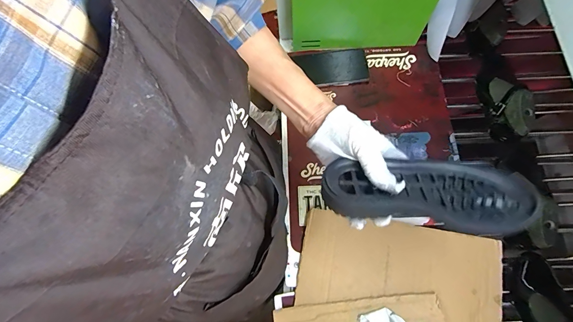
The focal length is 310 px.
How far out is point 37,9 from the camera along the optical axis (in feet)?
0.431

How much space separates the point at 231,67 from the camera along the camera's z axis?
274 mm

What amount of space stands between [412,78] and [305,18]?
0.254 m

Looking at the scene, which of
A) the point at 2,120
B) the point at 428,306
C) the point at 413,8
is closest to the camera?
the point at 2,120

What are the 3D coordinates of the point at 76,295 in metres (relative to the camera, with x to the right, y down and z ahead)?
(-0.112, 0.072, 0.164)

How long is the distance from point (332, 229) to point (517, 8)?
62.7cm

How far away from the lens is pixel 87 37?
0.146m

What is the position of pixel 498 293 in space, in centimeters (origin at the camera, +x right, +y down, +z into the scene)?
(33.6, 21.2, 48.5)

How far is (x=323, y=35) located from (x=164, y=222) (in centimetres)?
56.1

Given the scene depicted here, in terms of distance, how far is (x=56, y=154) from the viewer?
0.128m

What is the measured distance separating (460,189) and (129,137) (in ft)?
1.035

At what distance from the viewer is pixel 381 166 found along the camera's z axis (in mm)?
317

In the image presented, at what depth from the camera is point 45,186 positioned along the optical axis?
0.439 feet

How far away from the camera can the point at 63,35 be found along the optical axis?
5.47 inches

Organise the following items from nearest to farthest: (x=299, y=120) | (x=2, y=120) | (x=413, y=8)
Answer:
(x=2, y=120) < (x=299, y=120) < (x=413, y=8)

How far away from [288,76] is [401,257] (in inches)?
13.81

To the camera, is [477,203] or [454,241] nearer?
[477,203]

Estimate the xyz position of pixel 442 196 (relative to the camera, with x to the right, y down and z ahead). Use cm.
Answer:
(16.2, 3.7, 31.7)

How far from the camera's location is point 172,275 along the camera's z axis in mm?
218

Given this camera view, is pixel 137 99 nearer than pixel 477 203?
Yes

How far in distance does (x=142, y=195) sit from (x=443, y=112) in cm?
60.4

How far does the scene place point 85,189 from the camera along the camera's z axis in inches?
5.60
